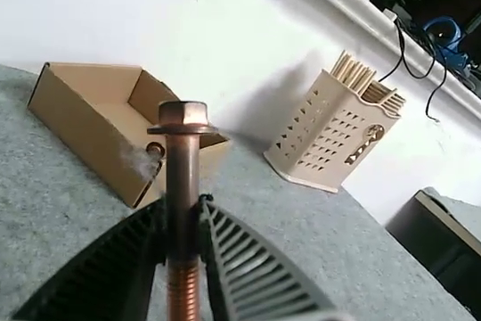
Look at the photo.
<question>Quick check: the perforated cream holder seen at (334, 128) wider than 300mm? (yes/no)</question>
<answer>No.</answer>
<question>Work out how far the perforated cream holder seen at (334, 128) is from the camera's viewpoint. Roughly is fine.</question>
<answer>556mm.</answer>
